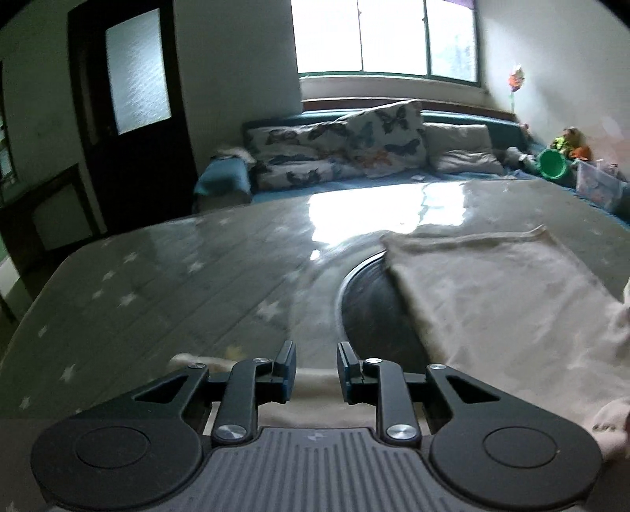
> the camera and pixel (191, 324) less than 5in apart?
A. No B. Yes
A
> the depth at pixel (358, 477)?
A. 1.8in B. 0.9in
A
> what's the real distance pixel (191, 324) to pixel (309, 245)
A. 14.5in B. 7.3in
B
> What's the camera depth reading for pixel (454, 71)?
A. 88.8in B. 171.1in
A
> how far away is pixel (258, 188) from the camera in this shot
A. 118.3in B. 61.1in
B
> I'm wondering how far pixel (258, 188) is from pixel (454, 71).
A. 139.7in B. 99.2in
B
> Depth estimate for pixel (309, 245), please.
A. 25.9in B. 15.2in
B
